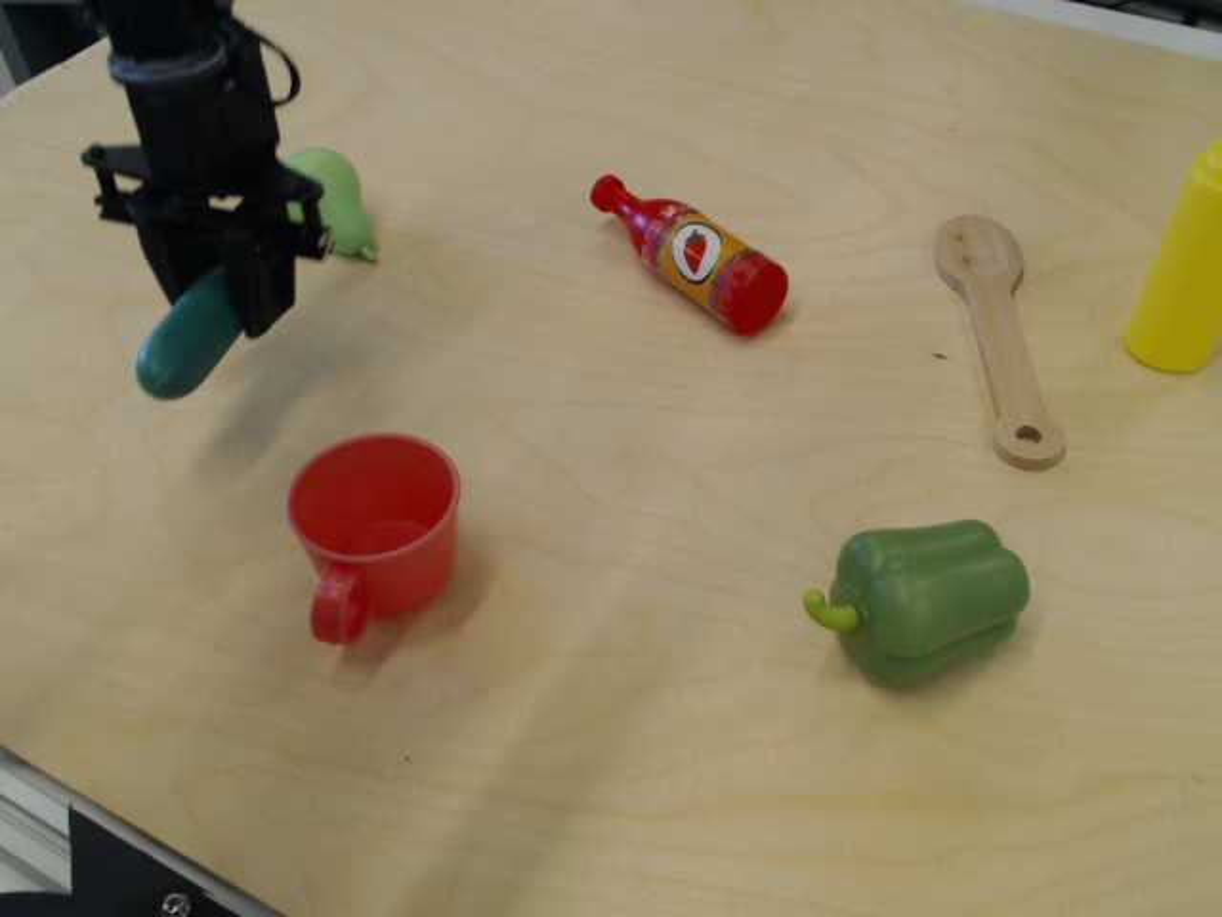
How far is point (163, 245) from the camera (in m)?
0.450
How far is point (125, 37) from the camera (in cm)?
39.1
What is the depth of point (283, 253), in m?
0.441
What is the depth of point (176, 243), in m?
0.457
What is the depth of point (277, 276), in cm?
46.8
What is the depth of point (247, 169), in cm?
43.8
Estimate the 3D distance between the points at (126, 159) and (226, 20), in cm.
7.6
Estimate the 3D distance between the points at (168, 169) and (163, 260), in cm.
4.3
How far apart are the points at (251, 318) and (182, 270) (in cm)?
3.5
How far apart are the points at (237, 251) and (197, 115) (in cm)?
5.1
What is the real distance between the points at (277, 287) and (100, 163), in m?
0.079
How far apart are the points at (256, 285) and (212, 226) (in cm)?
2.9
